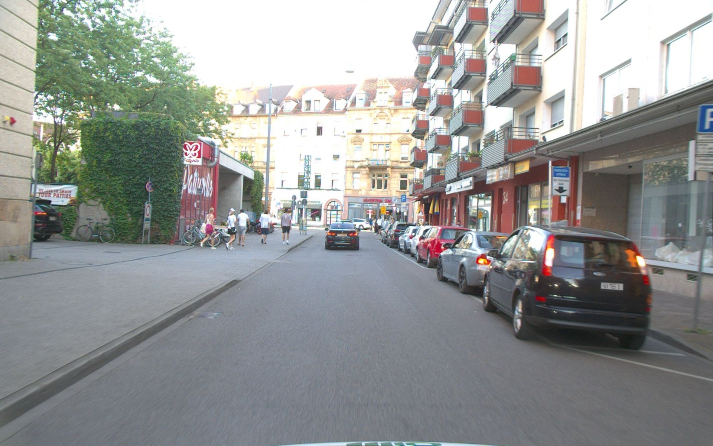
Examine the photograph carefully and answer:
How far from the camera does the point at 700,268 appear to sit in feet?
44.7

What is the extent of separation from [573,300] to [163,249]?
19.6 m

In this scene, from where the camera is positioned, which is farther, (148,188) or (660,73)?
(148,188)

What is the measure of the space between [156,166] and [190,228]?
4.85 metres

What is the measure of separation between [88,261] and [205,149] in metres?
16.6

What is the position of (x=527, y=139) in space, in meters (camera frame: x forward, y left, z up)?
(24.28, -6.68, 3.07)

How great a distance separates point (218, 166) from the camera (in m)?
36.2

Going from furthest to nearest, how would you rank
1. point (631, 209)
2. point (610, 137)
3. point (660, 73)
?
point (631, 209) → point (610, 137) → point (660, 73)

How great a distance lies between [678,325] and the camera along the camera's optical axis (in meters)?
9.81

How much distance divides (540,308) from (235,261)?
1365 cm

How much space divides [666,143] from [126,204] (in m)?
21.3

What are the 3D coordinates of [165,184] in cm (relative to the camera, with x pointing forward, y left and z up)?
(2629, 864, 145)

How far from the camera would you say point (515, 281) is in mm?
8854

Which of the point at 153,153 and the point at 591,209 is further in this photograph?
the point at 153,153

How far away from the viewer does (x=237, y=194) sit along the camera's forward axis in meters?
44.8

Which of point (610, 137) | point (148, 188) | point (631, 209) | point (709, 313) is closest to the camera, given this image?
point (709, 313)

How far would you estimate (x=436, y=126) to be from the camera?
51408 mm

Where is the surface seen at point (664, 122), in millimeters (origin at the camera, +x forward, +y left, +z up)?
(14288, -7198, 2212)

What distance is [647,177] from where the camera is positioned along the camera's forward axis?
62.2 feet

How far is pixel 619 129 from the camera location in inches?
615

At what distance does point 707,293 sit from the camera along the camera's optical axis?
13.3 metres

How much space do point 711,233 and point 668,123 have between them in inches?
146
